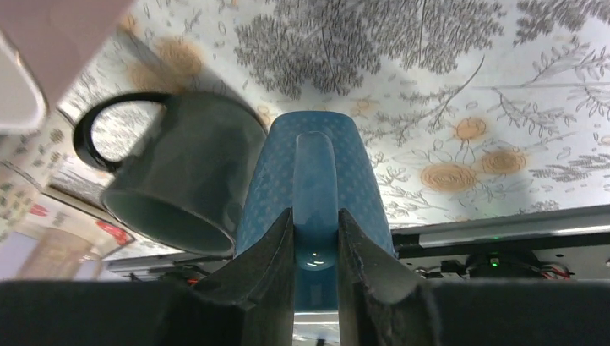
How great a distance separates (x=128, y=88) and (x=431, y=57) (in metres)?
0.215

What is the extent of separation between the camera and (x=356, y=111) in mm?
233

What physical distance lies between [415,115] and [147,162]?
16.2cm

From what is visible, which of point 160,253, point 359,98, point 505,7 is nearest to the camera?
point 505,7

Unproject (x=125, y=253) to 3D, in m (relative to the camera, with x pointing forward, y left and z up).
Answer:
(0.730, 0.352, -0.158)

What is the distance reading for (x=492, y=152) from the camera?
0.231m

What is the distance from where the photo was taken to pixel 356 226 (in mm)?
116

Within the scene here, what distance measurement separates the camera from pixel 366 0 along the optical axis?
16.9 centimetres

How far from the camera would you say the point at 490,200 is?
0.277m

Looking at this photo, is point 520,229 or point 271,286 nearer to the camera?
point 271,286

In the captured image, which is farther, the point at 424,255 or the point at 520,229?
the point at 424,255

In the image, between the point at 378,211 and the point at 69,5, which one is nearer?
the point at 69,5

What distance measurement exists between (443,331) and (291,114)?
17.4 cm

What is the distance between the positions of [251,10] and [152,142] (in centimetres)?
9.9

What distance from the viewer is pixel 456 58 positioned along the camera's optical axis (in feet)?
0.597

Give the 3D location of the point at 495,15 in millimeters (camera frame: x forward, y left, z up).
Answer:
(159, -86, 71)

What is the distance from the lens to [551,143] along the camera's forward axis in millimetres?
212

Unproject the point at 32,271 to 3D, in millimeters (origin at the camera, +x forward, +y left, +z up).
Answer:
(654, 477, -173)

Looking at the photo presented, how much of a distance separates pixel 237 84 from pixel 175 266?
1.822 feet

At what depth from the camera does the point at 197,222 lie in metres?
0.278

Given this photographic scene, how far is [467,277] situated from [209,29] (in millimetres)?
312

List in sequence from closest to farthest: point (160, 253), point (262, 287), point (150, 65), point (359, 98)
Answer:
point (262, 287)
point (359, 98)
point (150, 65)
point (160, 253)

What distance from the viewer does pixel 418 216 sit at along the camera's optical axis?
32.5 cm
